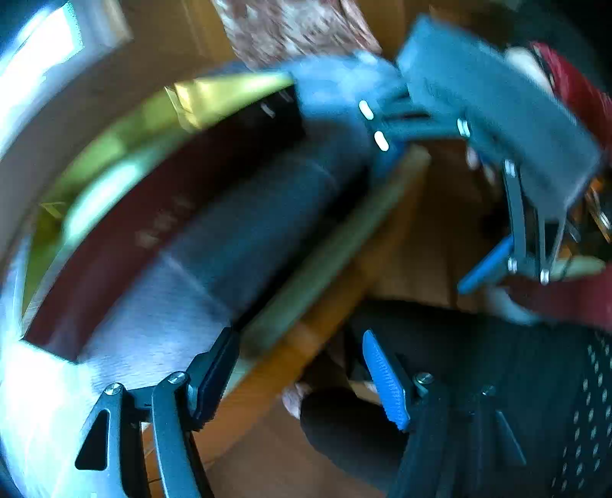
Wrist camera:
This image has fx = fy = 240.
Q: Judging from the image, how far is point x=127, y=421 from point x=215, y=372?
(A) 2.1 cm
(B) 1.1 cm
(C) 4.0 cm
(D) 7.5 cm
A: (C)
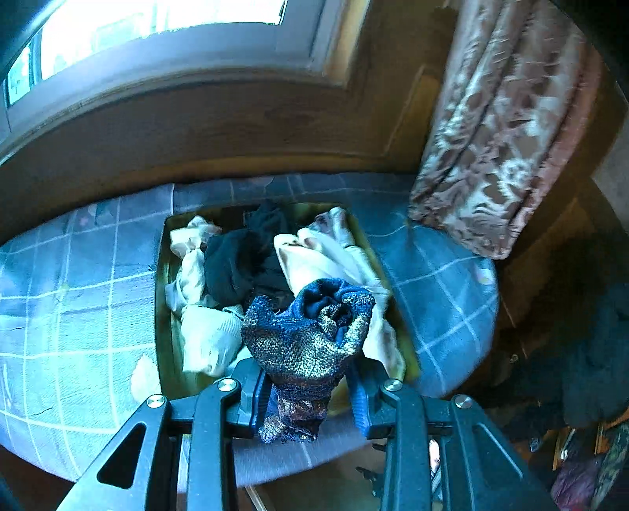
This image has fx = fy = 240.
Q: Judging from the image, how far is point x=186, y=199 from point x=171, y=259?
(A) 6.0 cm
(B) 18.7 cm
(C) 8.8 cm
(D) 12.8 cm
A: (D)
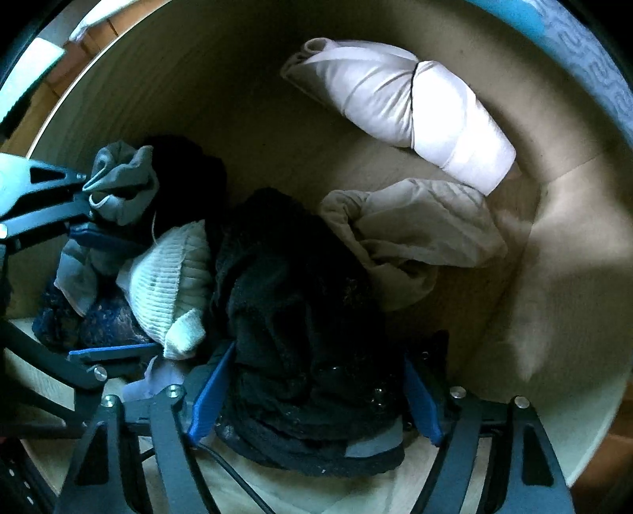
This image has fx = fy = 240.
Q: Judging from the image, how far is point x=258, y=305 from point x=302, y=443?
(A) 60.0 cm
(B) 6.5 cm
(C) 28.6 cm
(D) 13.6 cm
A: (B)
